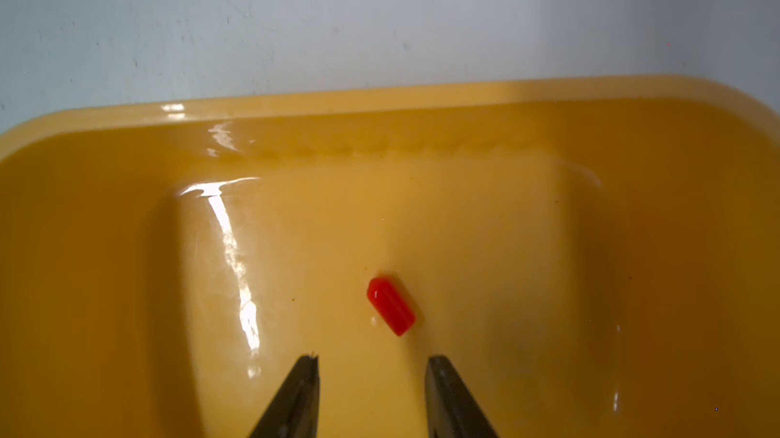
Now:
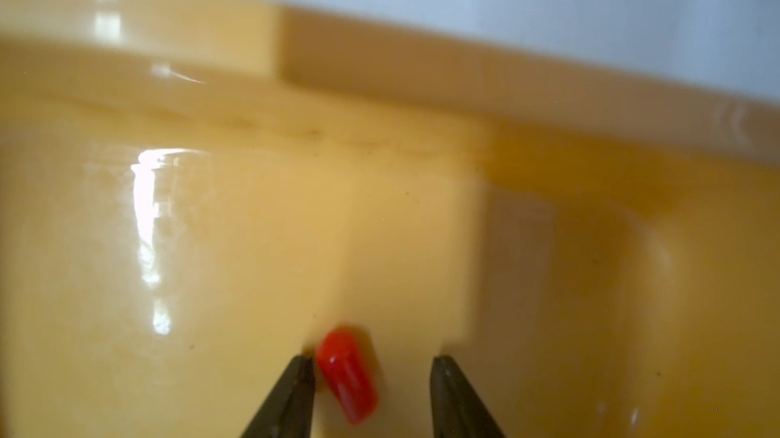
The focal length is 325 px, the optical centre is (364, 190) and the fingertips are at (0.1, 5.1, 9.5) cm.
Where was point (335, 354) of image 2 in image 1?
[380, 290]
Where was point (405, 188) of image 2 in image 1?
[408, 174]
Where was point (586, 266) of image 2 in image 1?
[548, 206]
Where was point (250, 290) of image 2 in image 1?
[322, 257]
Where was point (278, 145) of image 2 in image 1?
[327, 163]
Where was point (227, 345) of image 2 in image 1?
[313, 296]
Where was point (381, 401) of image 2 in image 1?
[417, 319]
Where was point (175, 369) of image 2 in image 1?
[285, 315]
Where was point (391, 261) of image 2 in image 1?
[406, 224]
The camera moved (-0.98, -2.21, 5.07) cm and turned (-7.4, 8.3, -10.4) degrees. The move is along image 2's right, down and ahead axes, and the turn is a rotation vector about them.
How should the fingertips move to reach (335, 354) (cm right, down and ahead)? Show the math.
Match in image 1: (380, 290)
Lens distortion: small
Without the rotation = (380, 290) rotated by (7.4, -8.3, 10.4) degrees = (319, 243)
Shift in y = 243 − 354 = -111 px
Pixels from centre = 243 − 190 = 53 px
Depth = (focal length × move down − pixels from centre × move ahead) / shift = (325 × (-2.21) − 53 × 5.07) / (-111) = (-718.25 − 268.71) / (-111) = -986.96 / (-111) = 8.9 cm
Right of the camera ≈ -0.8 cm
Down from the camera ≈ 4.2 cm
Offset = (right, down, depth) − fingertips = (-0.8, 4.2, 8.9) − (0.1, 5.1, 9.5) = (-0.9, -0.9, -0.6) cm
Between the fingers? maybe
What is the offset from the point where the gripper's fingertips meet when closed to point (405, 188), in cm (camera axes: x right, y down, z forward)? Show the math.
Match in image 1: (408, 174)
Lens distortion: small
Without the rotation = (408, 174) rotated by (7.4, -8.3, 10.4) degrees = (367, 136)
Shift in y = 136 − 188 = -52 px
Pixels from centre = 136 − 190 = -54 px
Depth = (focal length × move down − pixels from centre × move ahead) / shift = (325 × (-2.21) − (-54) × 5.07) / (-52) = (-718.25 − (-273.78)) / (-52) = -444.47 / (-52) = 8.5 cm
Right of the camera = (x − centre x) × depth / focal length = (405 − 364) × 8.5 / 325 = 1.1 cm
Down from the camera = (y − centre y) × depth / focal length = (188 − 190) × 8.5 / 325 = -0.1 cm
Offset = (right, down, depth) − fingertips = (1.1, -0.1, 8.5) − (0.1, 5.1, 9.5) = (1.0, -5.2, -1.0) cm
Between the fingers? no
